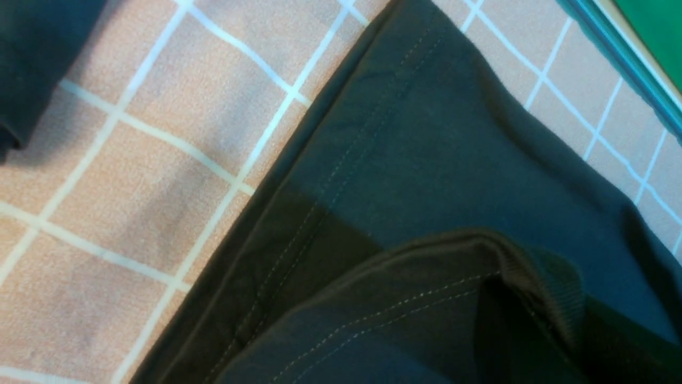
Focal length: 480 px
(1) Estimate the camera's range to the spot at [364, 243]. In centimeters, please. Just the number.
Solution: 18
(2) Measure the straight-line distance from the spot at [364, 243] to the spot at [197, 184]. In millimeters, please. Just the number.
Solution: 66
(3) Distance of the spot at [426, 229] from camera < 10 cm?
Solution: No.
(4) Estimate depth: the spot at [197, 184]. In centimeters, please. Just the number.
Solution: 15
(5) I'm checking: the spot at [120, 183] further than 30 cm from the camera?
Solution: No.
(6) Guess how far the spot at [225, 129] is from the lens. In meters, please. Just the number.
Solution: 0.16
